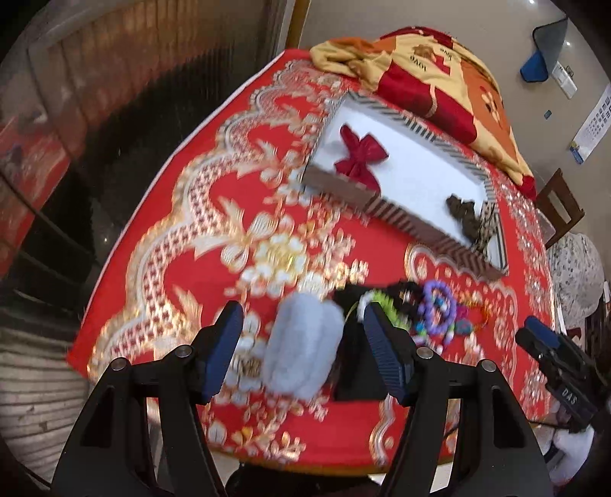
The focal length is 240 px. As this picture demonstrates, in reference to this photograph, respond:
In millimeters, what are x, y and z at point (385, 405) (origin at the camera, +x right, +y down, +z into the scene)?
(81, 151, 185)

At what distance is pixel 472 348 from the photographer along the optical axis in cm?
23.0

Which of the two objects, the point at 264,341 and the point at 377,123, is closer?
the point at 264,341

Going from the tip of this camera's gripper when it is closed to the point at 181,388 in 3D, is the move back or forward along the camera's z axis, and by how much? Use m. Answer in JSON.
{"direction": "back", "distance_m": 0.073}

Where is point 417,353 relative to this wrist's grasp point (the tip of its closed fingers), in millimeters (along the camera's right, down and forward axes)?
(43, 4, -56)

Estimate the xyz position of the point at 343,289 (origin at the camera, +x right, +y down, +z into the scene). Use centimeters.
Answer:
(3.7, 3.5, 20.6)

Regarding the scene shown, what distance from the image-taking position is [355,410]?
17.9cm

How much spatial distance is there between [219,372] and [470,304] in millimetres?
313

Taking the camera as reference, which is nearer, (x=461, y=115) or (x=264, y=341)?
(x=264, y=341)

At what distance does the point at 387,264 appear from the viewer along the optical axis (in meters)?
0.248

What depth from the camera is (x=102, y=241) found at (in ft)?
0.863

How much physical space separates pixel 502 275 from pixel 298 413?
0.325 metres

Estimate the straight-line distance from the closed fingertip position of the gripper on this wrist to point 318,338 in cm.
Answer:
4.8

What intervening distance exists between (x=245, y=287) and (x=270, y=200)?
0.317 feet

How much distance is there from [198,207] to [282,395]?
19.9 centimetres

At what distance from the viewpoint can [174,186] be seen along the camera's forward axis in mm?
229

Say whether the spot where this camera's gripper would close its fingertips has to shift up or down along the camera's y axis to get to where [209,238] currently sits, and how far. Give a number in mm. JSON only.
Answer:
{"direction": "up", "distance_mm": 46}

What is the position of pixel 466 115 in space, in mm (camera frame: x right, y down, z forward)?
(413, -339, 410)

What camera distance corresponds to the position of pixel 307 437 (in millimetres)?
160

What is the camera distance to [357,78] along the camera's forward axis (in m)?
0.423

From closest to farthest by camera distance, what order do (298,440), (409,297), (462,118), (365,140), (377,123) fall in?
1. (298,440)
2. (409,297)
3. (365,140)
4. (377,123)
5. (462,118)

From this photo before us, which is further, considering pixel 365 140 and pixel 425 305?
pixel 365 140

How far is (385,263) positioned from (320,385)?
14.5cm

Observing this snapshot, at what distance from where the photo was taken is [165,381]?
5.8 cm

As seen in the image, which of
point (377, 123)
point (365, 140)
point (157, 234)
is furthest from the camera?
point (377, 123)

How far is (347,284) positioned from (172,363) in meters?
0.167

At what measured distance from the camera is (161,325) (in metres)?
0.173
